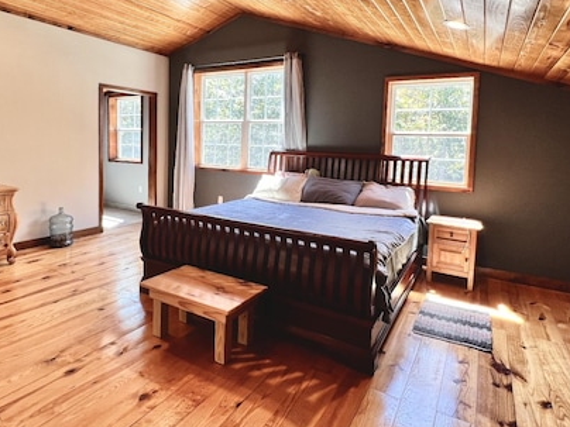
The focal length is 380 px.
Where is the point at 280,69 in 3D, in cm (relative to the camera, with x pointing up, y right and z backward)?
(195, -7, -491)

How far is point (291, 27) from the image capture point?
463cm

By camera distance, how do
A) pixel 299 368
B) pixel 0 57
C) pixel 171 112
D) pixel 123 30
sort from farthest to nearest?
pixel 171 112 > pixel 123 30 > pixel 0 57 > pixel 299 368

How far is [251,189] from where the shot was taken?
5.41 metres

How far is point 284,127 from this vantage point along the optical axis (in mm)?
4768

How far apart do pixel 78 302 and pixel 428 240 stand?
3315 millimetres

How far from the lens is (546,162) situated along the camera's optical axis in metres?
3.75

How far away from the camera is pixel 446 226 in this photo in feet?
12.4

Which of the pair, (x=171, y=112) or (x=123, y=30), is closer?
(x=123, y=30)

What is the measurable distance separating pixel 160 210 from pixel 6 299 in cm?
142

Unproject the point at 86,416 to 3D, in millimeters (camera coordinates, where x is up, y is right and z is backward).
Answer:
(-959, -956, -1903)

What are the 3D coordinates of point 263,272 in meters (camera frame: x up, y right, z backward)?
(-0.39, -0.16, -2.69)

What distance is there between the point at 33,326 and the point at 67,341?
383 mm

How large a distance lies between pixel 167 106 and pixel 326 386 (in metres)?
4.90

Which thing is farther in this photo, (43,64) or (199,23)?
(199,23)

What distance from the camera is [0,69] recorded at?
3726 millimetres

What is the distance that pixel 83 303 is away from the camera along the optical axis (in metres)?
3.07

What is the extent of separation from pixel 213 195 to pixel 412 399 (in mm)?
4157

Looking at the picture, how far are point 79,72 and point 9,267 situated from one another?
7.88 feet

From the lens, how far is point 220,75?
538cm

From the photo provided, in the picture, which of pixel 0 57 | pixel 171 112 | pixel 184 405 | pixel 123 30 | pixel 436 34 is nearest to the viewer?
pixel 184 405

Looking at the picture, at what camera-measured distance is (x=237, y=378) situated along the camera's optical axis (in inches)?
89.8

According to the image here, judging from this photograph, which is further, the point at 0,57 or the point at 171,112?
the point at 171,112
